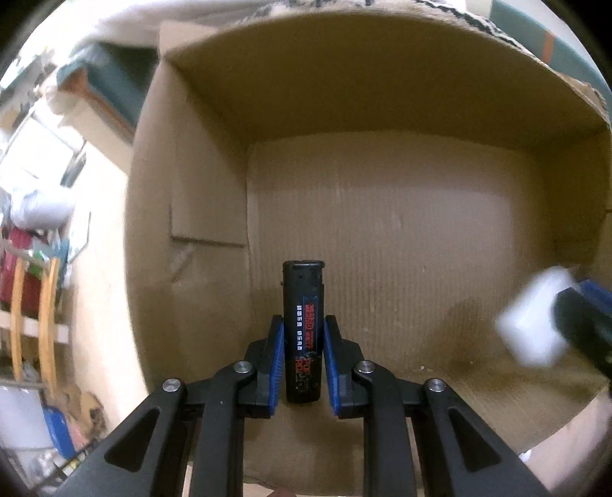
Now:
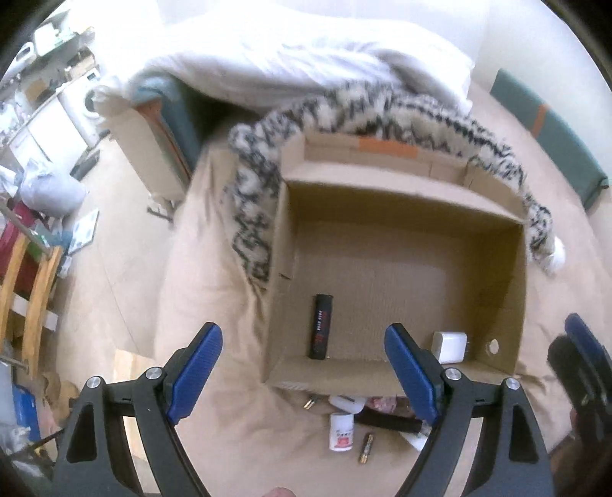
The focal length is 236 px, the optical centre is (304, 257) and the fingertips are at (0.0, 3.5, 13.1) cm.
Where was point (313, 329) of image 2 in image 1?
[288, 339]
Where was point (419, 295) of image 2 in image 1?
[476, 249]
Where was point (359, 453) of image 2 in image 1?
out of view
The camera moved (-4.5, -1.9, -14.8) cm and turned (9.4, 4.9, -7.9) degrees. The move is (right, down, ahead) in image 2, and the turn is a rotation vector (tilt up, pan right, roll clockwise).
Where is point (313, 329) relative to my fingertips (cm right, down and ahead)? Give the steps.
Same point in image 1: (288, 339)
Lens distortion: small
With the camera's turn undone = (288, 339) rotated by (-9.4, -4.9, 7.9) degrees = (251, 382)
Parallax in x = 251 − 313 = -62 px
Pixels from centre = 251 − 304 = -53 px
Depth = (focal length × move right − pixels from centre × move ahead) ÷ parallax = (236 × (-4.5) − (-53) × (-14.8)) ÷ (-62) = (-1062 − 784.4) ÷ (-62) = -1846.4 ÷ (-62) = 29.8 cm
Right of the camera ≈ 1.2 cm
Down from the camera ≈ 9.4 cm
From the fingertips = (right, down, depth) − fingertips = (1.2, 9.4, 29.8) − (0.0, 3.5, 13.1) = (1.2, 5.9, 16.7) cm
Between the fingers? no
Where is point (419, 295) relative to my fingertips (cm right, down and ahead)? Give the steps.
Same point in image 1: (476, 249)
Lens distortion: too large to triangulate
Estimated depth ≈ 30.0 cm
Right of the camera ≈ 16.1 cm
Down from the camera ≈ 5.3 cm
From the fingertips = (right, down, depth) − fingertips = (16.1, 5.3, 30.0) − (0.0, 3.5, 13.1) = (16.1, 1.8, 16.9) cm
Between the fingers? no
